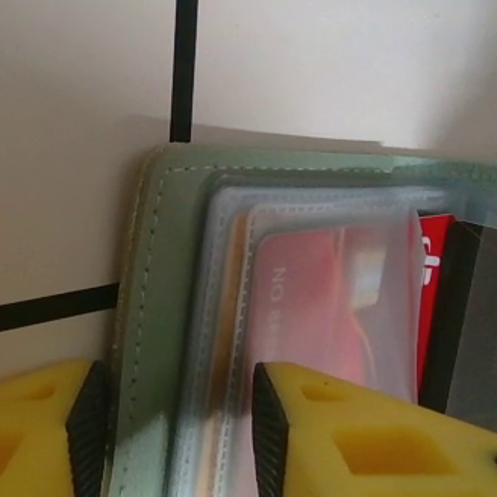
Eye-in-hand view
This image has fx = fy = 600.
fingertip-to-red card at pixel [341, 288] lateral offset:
Right 2.9 centimeters.
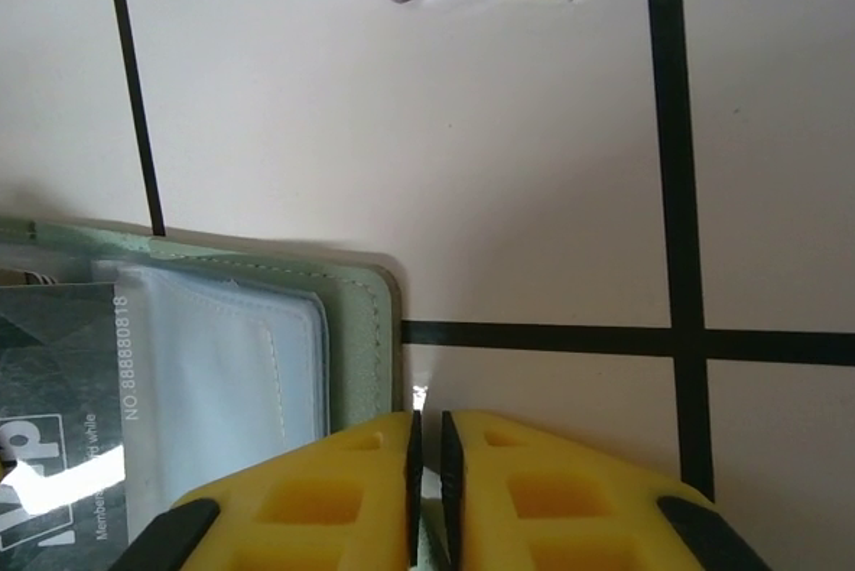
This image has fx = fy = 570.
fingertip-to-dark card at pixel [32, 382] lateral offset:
Left 8.1 centimeters.
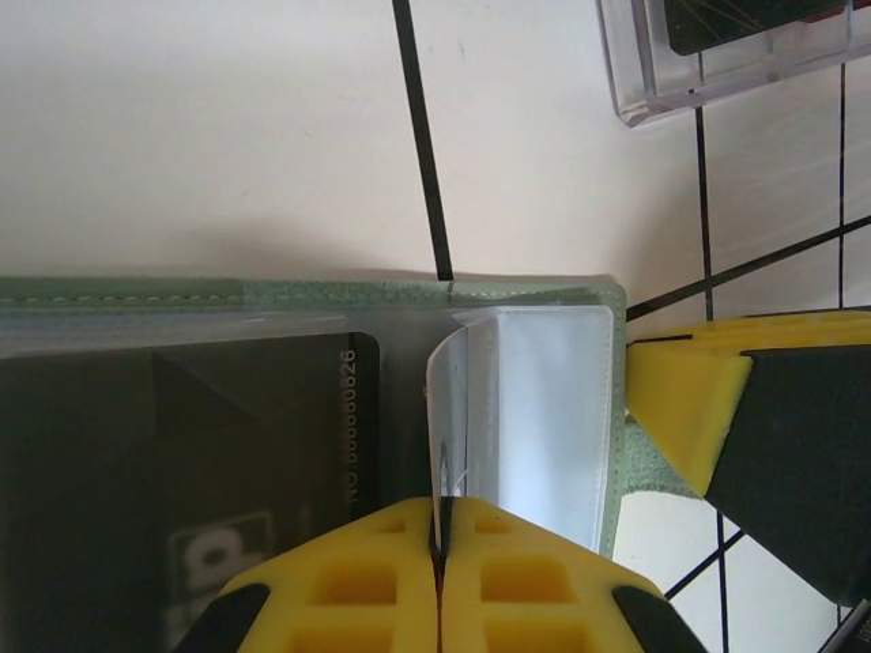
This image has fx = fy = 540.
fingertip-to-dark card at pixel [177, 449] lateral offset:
Left 4.2 centimeters.
